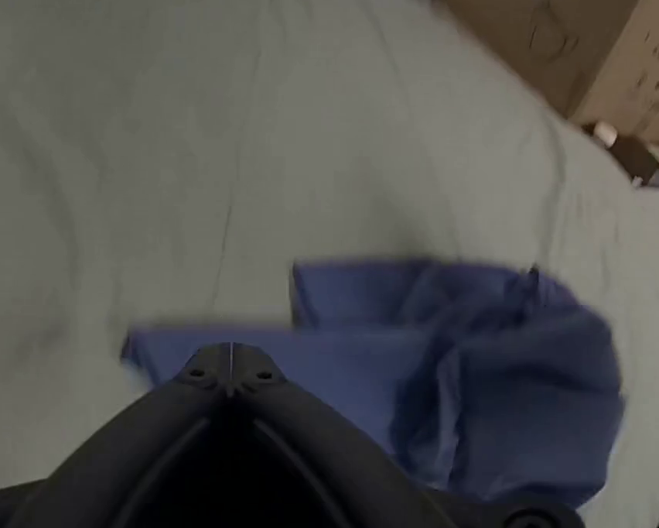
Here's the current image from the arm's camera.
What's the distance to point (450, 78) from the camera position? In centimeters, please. 68.6
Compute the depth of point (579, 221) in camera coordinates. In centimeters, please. 54.4
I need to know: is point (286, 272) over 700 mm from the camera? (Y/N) N.
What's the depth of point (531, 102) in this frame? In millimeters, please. 748
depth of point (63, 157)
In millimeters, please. 327
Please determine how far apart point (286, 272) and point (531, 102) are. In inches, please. 25.7
